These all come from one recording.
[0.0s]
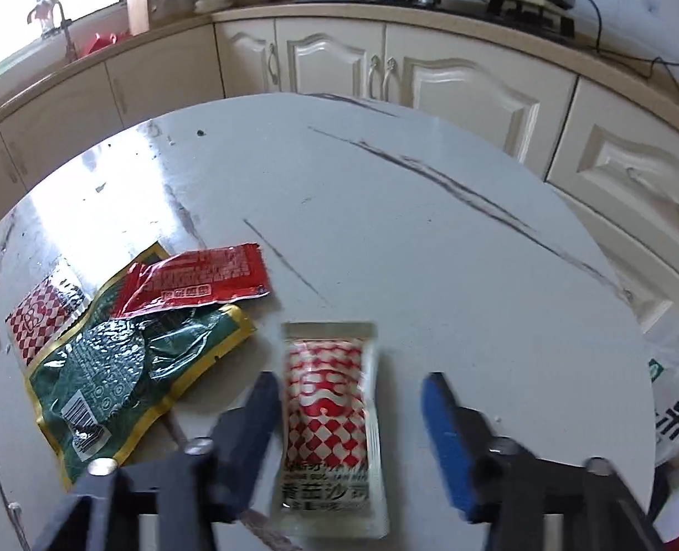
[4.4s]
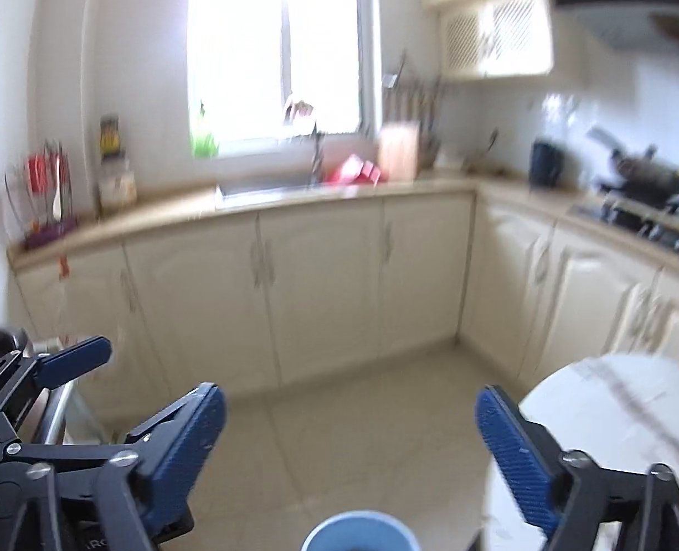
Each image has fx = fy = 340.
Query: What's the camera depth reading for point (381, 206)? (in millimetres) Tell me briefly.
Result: 1192 millimetres or so.
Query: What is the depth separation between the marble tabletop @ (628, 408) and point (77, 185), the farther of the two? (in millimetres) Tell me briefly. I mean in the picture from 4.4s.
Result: Looks like 787 millimetres.
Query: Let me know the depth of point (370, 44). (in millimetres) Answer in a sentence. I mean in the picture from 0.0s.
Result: The depth is 643 millimetres.
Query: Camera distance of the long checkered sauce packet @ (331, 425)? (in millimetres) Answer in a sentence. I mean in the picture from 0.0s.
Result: That's 108 millimetres.
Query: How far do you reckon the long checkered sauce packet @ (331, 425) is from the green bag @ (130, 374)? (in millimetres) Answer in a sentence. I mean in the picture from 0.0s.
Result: My estimate is 88 millimetres.
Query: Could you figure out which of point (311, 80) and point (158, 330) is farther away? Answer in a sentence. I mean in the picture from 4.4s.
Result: It would be point (311, 80).
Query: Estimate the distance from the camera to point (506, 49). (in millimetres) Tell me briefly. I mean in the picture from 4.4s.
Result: Somewhere near 1210 millimetres.
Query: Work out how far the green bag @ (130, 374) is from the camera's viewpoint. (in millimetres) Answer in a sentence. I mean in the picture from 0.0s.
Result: The green bag @ (130, 374) sits about 121 millimetres away.
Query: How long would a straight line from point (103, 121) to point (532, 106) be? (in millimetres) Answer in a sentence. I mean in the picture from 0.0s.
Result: My estimate is 1291 millimetres.
